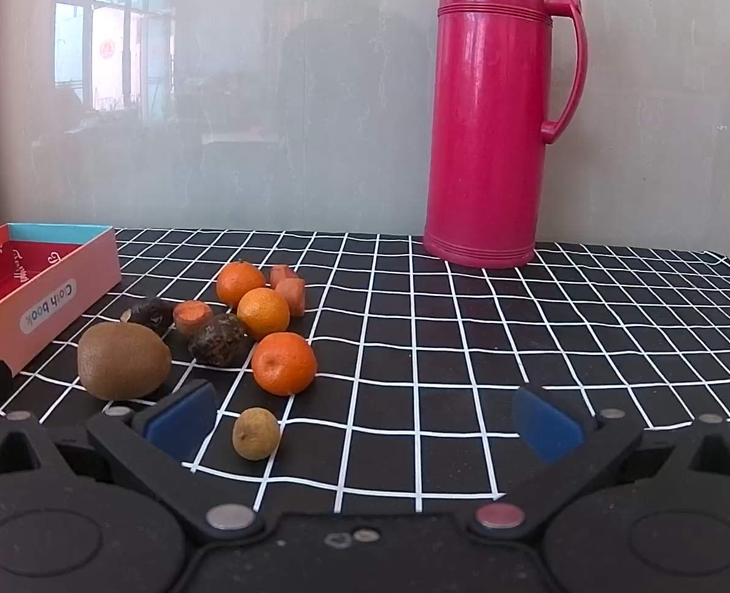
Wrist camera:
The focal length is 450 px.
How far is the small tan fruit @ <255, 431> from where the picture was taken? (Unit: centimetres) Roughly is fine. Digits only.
22
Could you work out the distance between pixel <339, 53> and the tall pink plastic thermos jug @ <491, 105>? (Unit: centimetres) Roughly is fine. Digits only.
22
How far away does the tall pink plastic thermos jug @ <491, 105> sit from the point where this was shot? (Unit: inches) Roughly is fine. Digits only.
17
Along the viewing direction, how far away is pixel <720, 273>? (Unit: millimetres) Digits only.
491
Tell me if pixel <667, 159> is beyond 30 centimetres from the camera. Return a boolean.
true
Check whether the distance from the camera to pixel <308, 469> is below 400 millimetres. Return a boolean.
true
